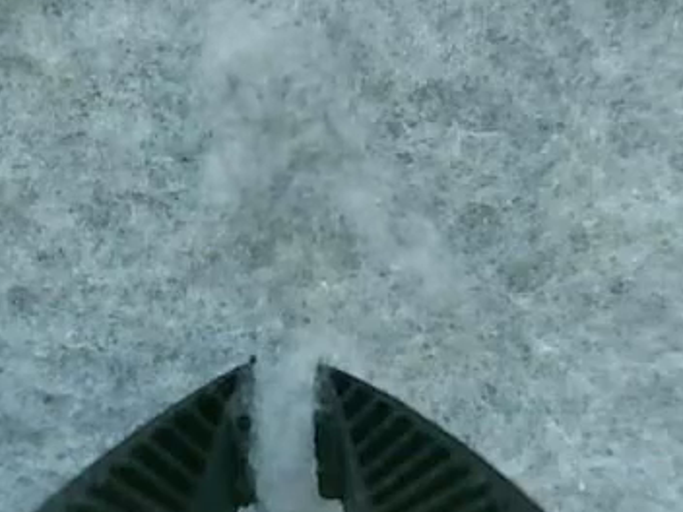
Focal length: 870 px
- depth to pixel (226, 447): 4.3 inches.
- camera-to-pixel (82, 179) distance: 5.5 inches.
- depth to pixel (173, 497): 3.9 inches.
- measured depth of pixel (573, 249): 5.3 inches.
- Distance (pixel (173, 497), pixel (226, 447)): 0.5 inches.
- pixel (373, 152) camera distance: 5.4 inches.
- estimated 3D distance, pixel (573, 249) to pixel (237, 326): 2.1 inches.
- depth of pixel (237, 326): 5.4 inches.
